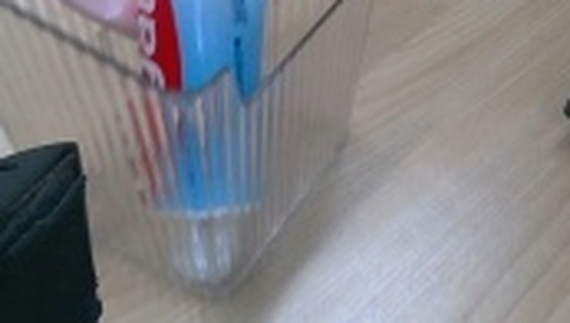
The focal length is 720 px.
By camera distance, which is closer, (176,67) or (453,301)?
(176,67)

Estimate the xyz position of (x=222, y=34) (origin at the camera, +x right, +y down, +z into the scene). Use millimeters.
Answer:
(-18, -38, 220)

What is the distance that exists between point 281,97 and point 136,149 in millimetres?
43

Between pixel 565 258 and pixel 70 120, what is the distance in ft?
0.587

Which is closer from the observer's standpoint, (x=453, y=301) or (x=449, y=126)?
(x=453, y=301)

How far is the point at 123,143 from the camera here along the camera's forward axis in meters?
0.195

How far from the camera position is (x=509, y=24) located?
0.344 m

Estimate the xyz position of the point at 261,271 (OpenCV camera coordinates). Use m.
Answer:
(-0.008, 0.040, 0.256)

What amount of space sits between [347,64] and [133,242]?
9.5cm

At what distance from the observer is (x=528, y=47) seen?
1.091 feet

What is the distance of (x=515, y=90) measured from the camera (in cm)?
31.4

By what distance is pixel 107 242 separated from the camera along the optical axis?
25.3 centimetres

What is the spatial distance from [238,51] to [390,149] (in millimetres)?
94

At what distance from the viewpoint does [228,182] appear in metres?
0.207

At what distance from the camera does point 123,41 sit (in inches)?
10.50

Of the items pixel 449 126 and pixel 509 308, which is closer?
pixel 509 308

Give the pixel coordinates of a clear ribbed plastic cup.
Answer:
[176,113]

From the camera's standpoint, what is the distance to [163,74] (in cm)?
21.9
